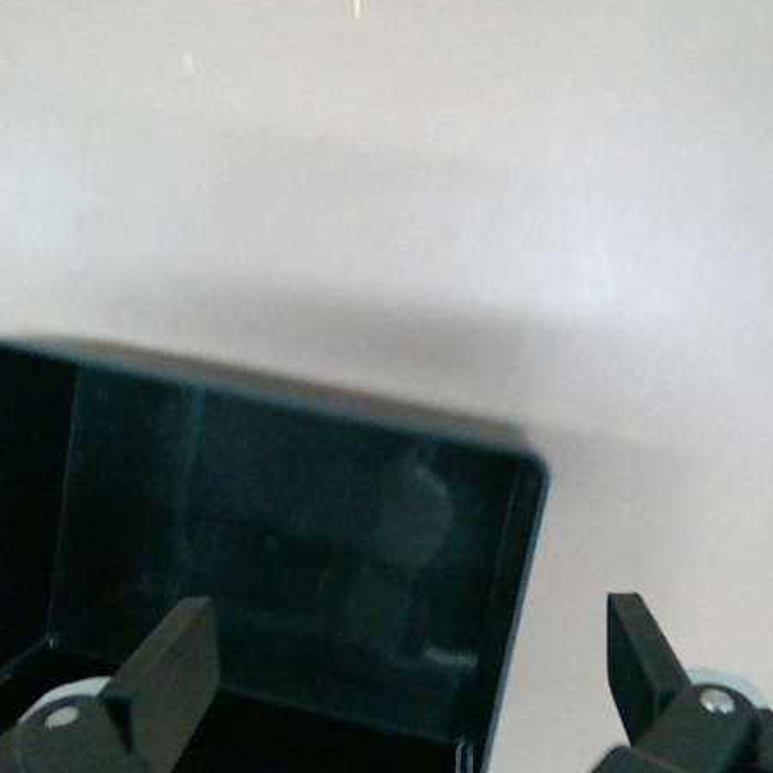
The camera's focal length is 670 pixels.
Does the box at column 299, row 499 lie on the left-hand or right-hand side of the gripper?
Left
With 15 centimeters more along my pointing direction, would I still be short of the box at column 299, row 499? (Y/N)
Y
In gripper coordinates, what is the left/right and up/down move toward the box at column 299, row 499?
Left: 9.3 centimeters and down: 6.4 centimeters
